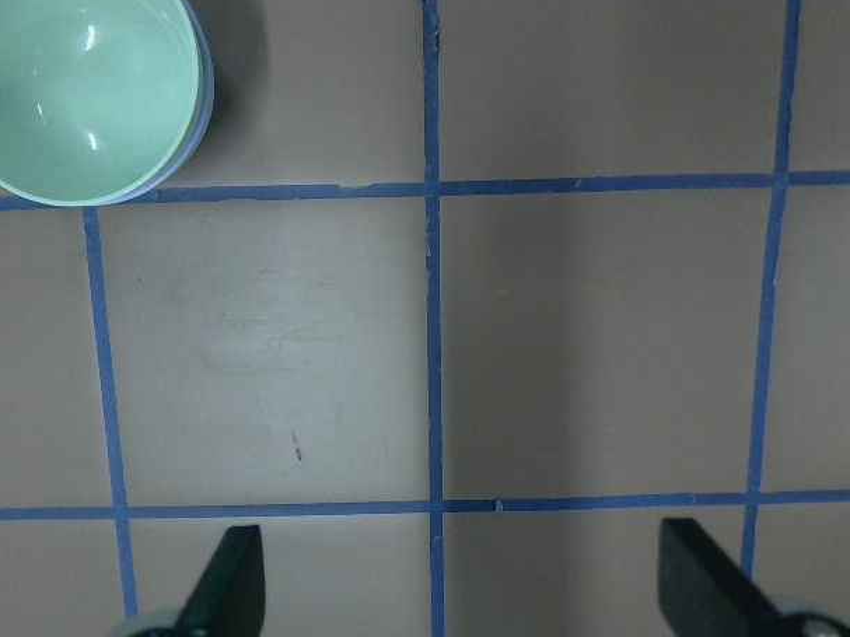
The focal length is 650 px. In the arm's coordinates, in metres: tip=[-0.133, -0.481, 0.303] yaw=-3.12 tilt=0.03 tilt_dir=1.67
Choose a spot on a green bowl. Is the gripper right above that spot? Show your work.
Green bowl: pixel (80, 94)
Spot straight below the gripper: (425, 323)
Gap right in the image ≈ -0.223 m
Gap up in the image ≈ 0.163 m
Image right, in the arm's axes = (cos(yaw), sin(yaw)) = (cos(-3.12), sin(-3.12)) = (-1.000, -0.022)
Image up, in the arm's axes = (-sin(yaw), cos(yaw)) = (0.022, -1.000)
Move = gap right · image right + gap up · image up = -0.223 · (-1.000, -0.022) + 0.163 · (0.022, -1.000) = (0.227, -0.158) m
Target = tip + move = (-0.133, -0.481) + (0.227, -0.158) = (0.094, -0.639) m
Distance to move = √(0.227² + (-0.158)²) = 0.277 m
Lined up (within 0.02 m)? 0.277 ≥ 0.02, so no
